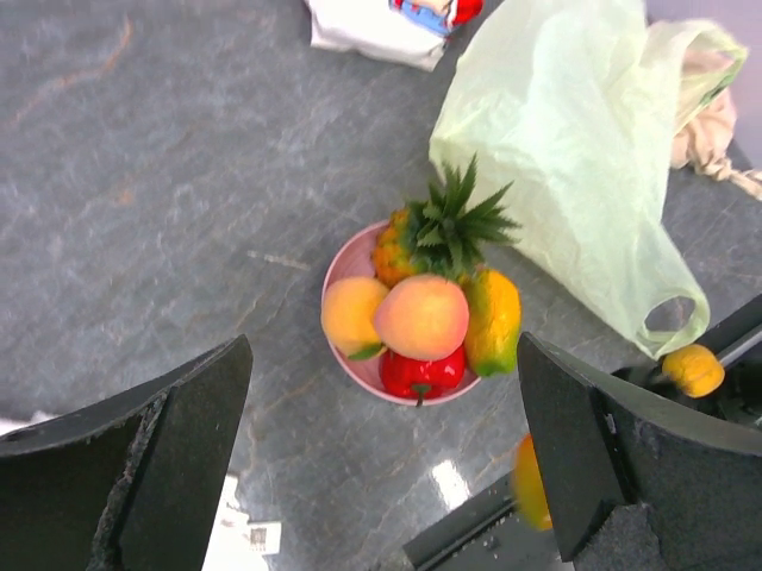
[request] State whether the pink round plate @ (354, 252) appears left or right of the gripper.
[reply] That's left.
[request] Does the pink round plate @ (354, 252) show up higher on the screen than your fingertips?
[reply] Yes.
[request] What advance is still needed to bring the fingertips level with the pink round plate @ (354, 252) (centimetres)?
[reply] Around 26.7 centimetres to go.
